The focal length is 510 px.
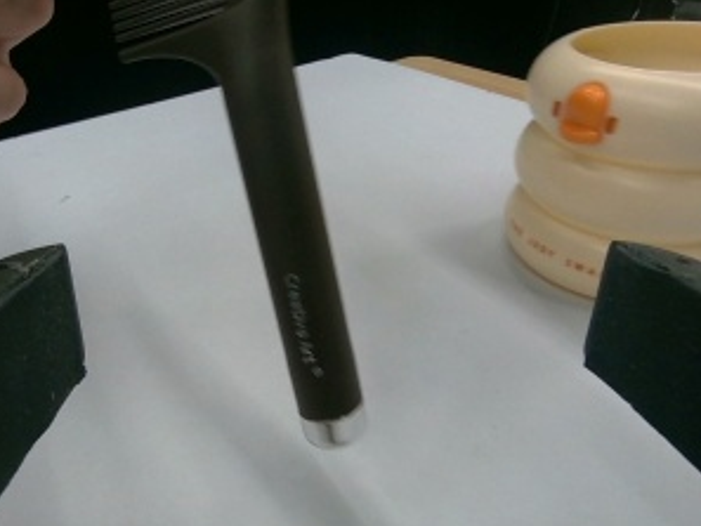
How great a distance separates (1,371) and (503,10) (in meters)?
1.39

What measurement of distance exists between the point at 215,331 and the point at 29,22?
0.454 ft

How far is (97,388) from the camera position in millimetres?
202

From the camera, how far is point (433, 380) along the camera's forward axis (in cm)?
20.6

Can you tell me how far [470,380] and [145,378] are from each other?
0.437ft

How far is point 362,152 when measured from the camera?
384 mm

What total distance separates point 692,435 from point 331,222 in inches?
9.34

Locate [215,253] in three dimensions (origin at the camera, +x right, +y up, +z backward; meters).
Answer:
(-0.075, 0.005, -0.280)

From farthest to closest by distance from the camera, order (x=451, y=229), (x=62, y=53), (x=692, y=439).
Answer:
(x=62, y=53)
(x=451, y=229)
(x=692, y=439)

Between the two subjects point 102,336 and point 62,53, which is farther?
point 62,53

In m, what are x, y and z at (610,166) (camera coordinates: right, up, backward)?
(0.098, 0.037, -0.208)

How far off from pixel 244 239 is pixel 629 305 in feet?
0.75

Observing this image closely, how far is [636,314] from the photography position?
8.8 centimetres

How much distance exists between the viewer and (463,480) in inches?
6.76

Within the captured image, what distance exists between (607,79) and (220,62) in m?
0.15

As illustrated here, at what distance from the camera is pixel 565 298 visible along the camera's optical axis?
0.807 feet

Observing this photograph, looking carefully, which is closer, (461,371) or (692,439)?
(692,439)

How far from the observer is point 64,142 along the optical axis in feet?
1.37

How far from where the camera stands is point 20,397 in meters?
0.07

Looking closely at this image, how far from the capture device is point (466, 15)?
114.2cm

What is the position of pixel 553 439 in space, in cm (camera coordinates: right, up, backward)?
(7.0, -6.2, -18.5)

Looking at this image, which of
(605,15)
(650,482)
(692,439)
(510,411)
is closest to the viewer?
(692,439)

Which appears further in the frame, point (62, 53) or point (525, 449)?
point (62, 53)
